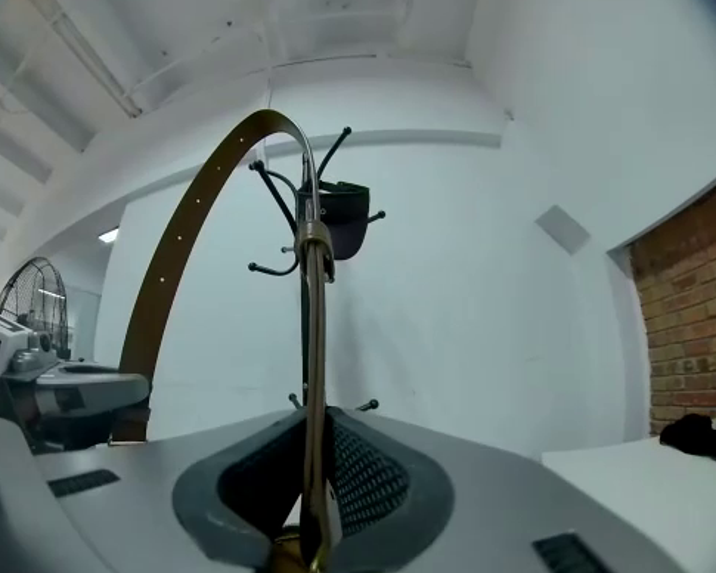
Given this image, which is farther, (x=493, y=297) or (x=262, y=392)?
(x=493, y=297)

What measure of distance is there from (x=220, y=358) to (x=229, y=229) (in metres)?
0.548

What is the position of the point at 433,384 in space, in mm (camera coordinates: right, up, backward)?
(255, -318, -696)

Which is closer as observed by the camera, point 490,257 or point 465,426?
point 465,426

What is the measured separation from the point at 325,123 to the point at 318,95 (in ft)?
1.051

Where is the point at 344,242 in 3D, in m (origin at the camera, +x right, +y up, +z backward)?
(-0.023, 0.081, -0.412)

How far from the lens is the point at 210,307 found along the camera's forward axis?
752 millimetres

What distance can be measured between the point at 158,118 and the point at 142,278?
151.3 centimetres

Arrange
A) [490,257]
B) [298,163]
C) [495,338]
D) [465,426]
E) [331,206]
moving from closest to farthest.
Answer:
[331,206], [465,426], [495,338], [490,257], [298,163]

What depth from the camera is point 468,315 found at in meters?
0.768

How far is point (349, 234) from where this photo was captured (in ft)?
1.365

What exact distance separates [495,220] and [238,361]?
3.813 feet

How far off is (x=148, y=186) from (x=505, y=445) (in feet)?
6.971

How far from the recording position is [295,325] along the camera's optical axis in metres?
0.744

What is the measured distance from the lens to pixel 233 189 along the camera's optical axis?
925 mm

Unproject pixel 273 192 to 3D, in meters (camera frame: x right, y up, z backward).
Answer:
(-0.162, 0.189, -0.405)

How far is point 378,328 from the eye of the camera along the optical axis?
29.46 inches

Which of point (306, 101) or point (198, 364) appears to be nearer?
point (198, 364)

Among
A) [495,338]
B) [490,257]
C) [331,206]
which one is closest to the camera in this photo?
[331,206]

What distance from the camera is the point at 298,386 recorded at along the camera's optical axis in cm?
68.2

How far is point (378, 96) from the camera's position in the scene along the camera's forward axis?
1.074 meters

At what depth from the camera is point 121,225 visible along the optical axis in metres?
0.888

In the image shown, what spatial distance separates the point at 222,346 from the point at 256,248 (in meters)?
0.407
